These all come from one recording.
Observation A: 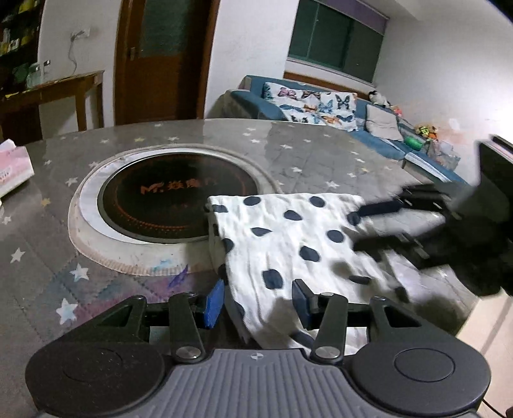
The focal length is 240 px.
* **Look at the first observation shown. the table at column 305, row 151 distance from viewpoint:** 20.1 inches
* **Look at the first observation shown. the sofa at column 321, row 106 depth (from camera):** 85.8 inches
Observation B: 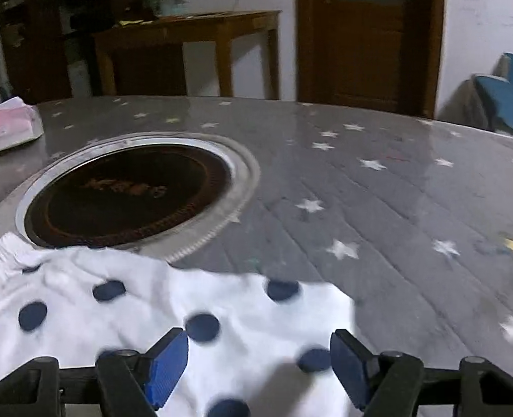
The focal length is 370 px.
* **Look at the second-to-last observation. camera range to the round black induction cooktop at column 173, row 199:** 11.7 inches
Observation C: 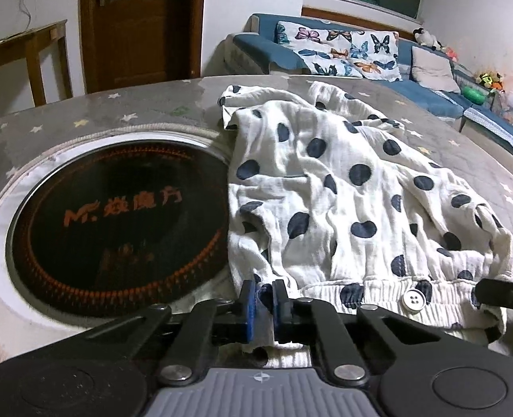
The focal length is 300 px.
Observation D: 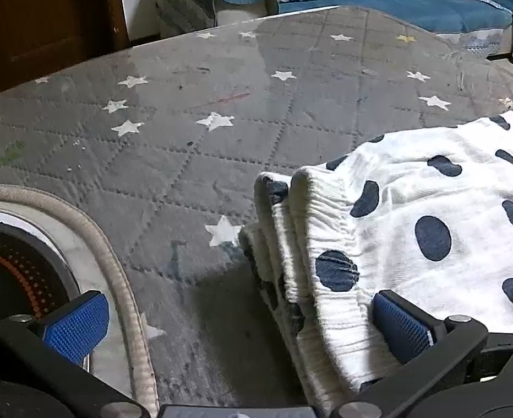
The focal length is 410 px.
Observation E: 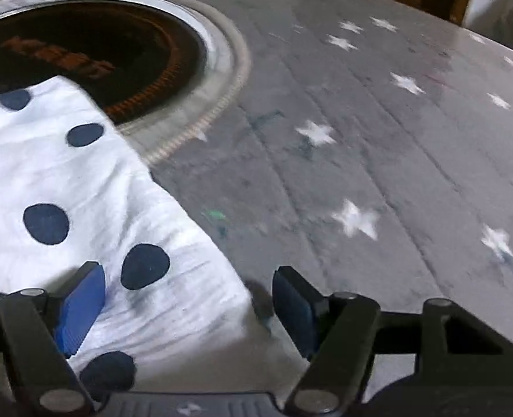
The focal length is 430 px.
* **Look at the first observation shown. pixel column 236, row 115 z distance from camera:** 69.9 inches
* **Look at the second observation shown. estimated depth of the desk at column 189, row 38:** 61.0 inches
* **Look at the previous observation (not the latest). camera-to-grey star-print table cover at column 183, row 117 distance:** 13.1 inches
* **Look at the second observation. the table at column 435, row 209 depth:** 12.9 inches
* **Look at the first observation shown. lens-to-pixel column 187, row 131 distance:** 19.6 inches
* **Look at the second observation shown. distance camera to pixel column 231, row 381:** 6.5 inches
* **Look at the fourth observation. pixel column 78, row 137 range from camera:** 12.6 inches
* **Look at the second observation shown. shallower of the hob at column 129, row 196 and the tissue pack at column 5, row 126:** the hob
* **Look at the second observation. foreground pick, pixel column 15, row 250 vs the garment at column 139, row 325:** the garment at column 139, row 325
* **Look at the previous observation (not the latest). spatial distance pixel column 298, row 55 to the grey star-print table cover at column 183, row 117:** 6.6 inches
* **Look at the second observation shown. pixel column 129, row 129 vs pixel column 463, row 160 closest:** pixel column 463, row 160
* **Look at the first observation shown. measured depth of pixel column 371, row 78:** 119.3 inches
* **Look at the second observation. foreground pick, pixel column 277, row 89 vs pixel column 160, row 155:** pixel column 160, row 155
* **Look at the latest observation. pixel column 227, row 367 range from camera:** 5.0 inches
